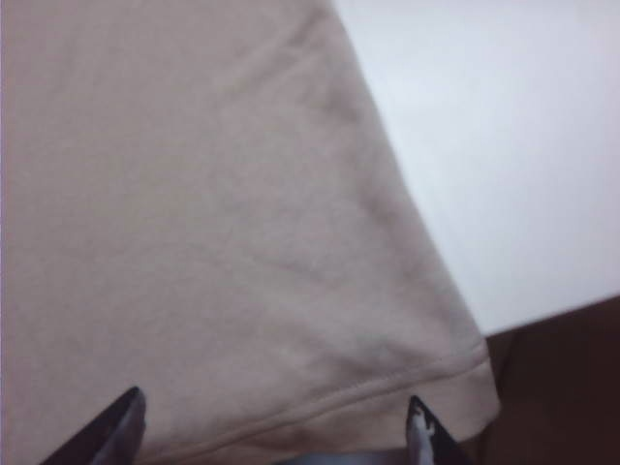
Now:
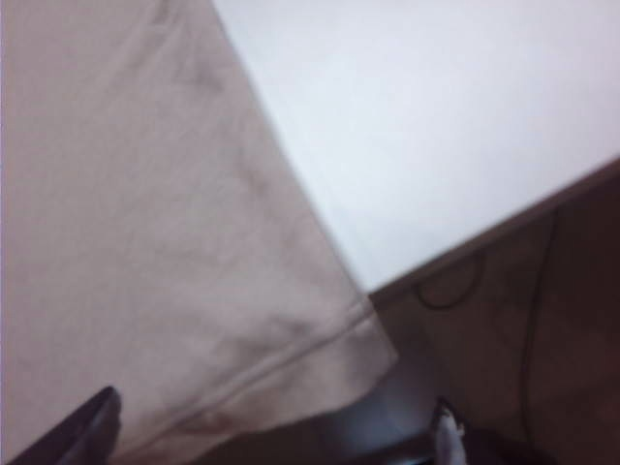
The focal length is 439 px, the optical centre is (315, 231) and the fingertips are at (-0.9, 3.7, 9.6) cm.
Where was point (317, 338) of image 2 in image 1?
[433, 371]
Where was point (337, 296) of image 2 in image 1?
[461, 334]
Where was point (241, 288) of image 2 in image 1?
[350, 308]
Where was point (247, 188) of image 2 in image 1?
[366, 215]
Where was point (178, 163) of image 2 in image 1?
[292, 178]
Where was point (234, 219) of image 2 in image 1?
[348, 241]
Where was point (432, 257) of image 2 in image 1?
[550, 314]
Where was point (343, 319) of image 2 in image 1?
[467, 357]
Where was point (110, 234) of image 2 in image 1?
[203, 232]
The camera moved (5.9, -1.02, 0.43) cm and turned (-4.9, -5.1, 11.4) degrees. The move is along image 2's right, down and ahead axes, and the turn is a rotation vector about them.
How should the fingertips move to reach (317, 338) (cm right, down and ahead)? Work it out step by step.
Same point in image 1: (433, 371)
Lens distortion: small
Without the rotation = (433, 371) rotated by (4.9, 5.1, -11.4) degrees = (495, 305)
Disparity in x = 495 − 317 = 178 px
Pixels from centre = 495 − 315 = 180 px
Depth = (focal length × move right − pixels from centre × move ahead) ÷ disparity = (439 × 5.9 − 180 × 0.43) ÷ 178 = (2590.1 − 77.4) ÷ 178 = 2512.7 ÷ 178 = 14.1 cm
Right of the camera = (x − centre x) × depth ÷ focal length = (317 − 315) × 14.1 ÷ 439 = 0.1 cm
Down from the camera = (y − centre y) × depth ÷ focal length = (338 − 231) × 14.1 ÷ 439 = 3.4 cm
From the fingertips = (right, down, depth) − fingertips = (0.1, 3.4, 14.1) − (-0.9, 3.7, 9.6) = (1.0, -0.3, 4.5) cm
Is that point where the fingertips would close? no
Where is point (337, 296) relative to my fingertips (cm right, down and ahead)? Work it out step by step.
Same point in image 1: (461, 334)
Lens distortion: small
Without the rotation = (461, 334) rotated by (4.9, 5.1, -11.4) degrees = (518, 263)
Disparity in x = 518 − 337 = 181 px
Pixels from centre = 518 − 315 = 203 px
Depth = (focal length × move right − pixels from centre × move ahead) ÷ disparity = (439 × 5.9 − 203 × 0.43) ÷ 181 = (2590.1 − 87.29) ÷ 181 = 2502.81 ÷ 181 = 13.8 cm
Right of the camera = (x − centre x) × depth ÷ focal length = (337 − 315) × 13.8 ÷ 439 = 0.7 cm
Down from the camera = (y − centre y) × depth ÷ focal length = (296 − 231) × 13.8 ÷ 439 = 2.0 cm
From the fingertips = (right, down, depth) − fingertips = (0.7, 2.0, 13.8) − (-0.9, 3.7, 9.6) = (1.6, -1.7, 4.2) cm
Is that point where the fingertips would close? no
